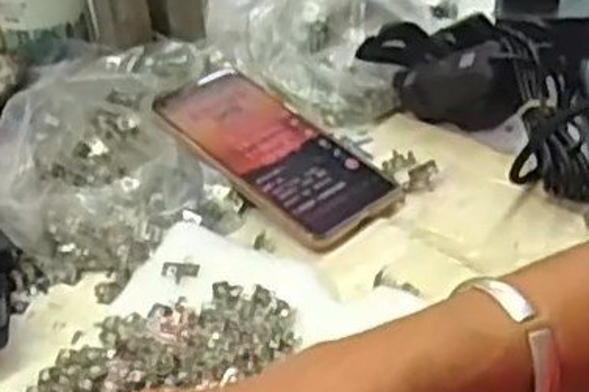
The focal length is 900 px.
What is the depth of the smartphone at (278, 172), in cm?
56.3
